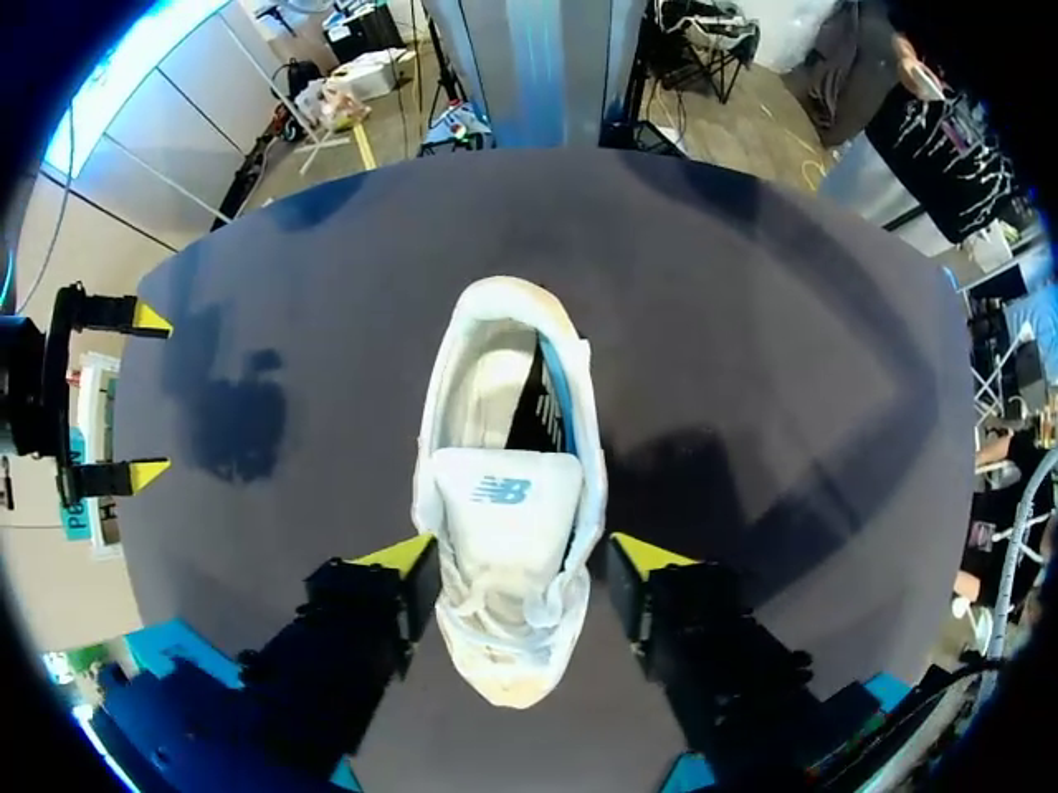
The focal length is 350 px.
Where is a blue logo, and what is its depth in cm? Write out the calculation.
Pixel: (498, 491)
Edges: (477, 488), (526, 493)
Apparent size = √((526 − 477)² + (493 − 488)²) = 49 px
Actual size ≈ 2.2 cm
Distance = focal length × actual size / apparent size = 350 × 2.2 / 49 = 15.7 cm
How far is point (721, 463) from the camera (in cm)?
24.0
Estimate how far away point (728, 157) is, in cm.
108.5
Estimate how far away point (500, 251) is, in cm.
27.6
